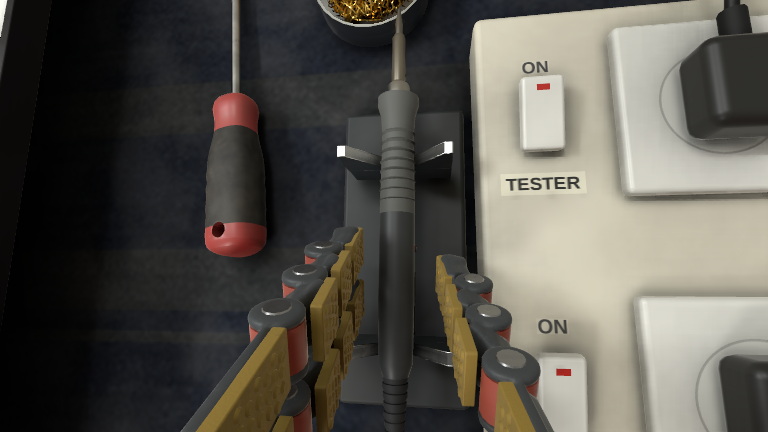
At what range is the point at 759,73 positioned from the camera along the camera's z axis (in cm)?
15.3

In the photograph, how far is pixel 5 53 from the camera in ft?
0.654

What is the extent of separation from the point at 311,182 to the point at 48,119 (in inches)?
8.27

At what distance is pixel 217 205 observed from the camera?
8.69 inches

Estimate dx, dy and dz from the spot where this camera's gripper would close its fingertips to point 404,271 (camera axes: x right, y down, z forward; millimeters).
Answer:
(3, -6, 18)

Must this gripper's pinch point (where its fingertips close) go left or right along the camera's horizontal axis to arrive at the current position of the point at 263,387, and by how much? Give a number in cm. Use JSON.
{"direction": "left", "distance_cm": 3.2}

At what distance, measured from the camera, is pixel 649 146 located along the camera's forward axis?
0.178 metres

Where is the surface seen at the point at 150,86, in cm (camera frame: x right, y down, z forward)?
(-16.7, -9.3, 27.7)

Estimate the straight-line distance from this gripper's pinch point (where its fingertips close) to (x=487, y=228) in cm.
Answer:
5.8

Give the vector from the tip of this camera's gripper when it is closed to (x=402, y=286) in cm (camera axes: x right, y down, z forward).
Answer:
(0.2, 0.1, 1.7)

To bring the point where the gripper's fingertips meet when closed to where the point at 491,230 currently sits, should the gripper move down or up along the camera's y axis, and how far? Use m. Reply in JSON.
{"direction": "up", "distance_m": 0.025}

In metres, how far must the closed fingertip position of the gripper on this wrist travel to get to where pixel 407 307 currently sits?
0.020

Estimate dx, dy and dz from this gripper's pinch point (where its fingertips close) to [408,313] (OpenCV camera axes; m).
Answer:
(0.005, 0.014, 0.016)

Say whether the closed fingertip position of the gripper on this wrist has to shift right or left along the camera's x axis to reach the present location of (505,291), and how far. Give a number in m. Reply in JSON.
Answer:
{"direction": "right", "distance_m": 0.052}

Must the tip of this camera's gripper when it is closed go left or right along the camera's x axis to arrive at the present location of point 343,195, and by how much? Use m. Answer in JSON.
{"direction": "left", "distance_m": 0.032}

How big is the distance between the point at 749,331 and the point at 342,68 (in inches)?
9.85

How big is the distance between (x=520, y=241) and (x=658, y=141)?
0.076 metres

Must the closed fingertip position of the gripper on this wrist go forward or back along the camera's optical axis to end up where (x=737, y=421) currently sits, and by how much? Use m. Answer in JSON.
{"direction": "back", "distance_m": 0.019}

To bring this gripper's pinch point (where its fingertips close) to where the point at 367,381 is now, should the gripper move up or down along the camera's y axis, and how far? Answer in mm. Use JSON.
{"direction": "down", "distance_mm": 60}

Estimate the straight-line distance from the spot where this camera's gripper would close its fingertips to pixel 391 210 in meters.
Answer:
0.041
